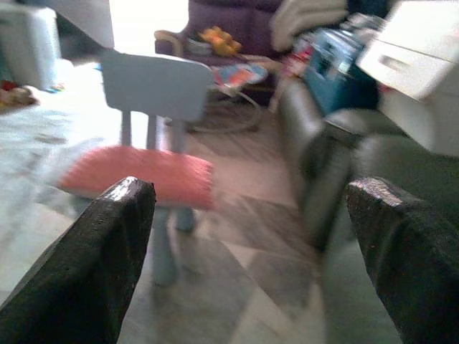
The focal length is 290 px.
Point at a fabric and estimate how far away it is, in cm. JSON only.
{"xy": [181, 177], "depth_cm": 84.8}
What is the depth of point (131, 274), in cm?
7.9
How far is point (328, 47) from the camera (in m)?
1.221
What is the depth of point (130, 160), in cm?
88.4
